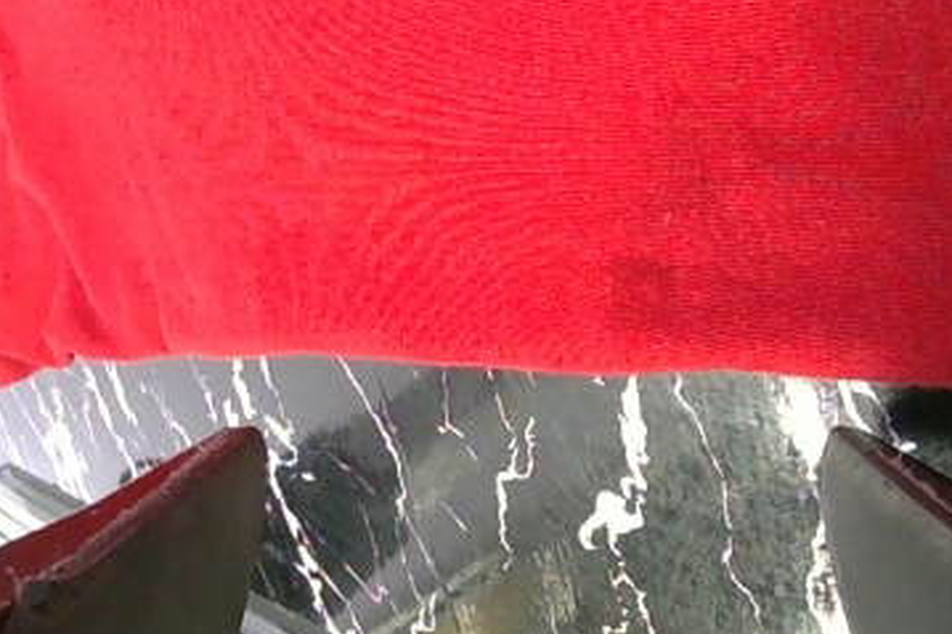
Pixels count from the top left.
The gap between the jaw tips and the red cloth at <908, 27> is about 7.4 cm.
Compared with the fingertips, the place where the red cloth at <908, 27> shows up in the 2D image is higher.
